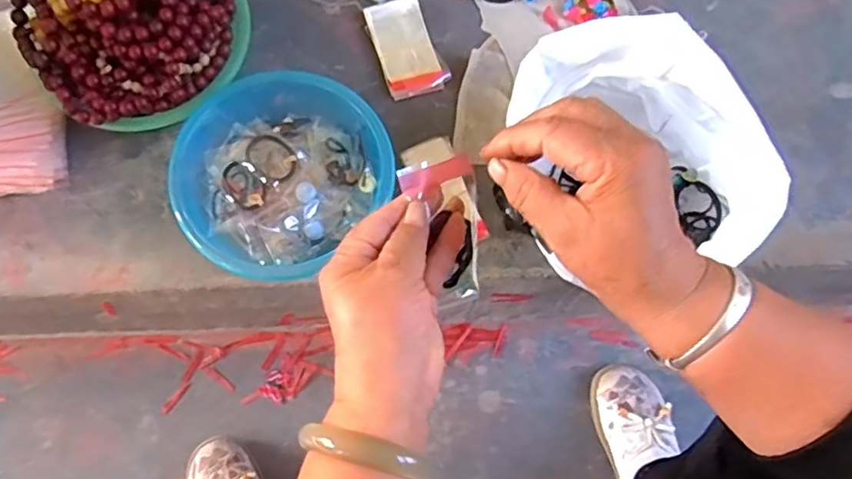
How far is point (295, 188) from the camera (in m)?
0.607
